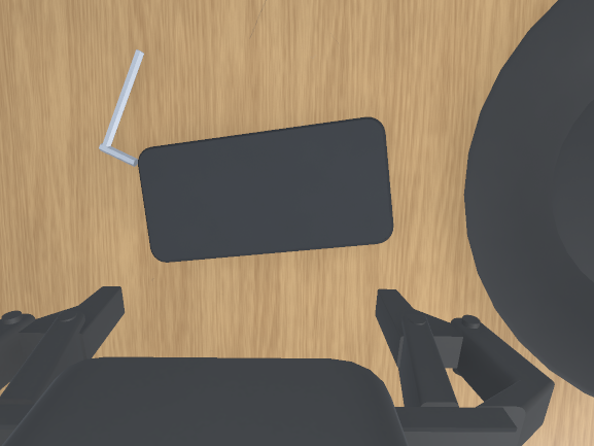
The surface at (289,238) and the hex key at (118,113) are 13 centimeters apart.
The depth at the surface at (437,146) is 22 centimeters.
The range from the camera to the phone at (269,192) is 23 centimeters.
The distance between the camera and the hex key at (118,113) comes out to 24 centimeters.
Seen from the camera, the surface at (263,289) lies at a depth of 24 centimeters.
A straight line from the surface at (430,243) to the phone at (269,192) would be 10 centimeters long.
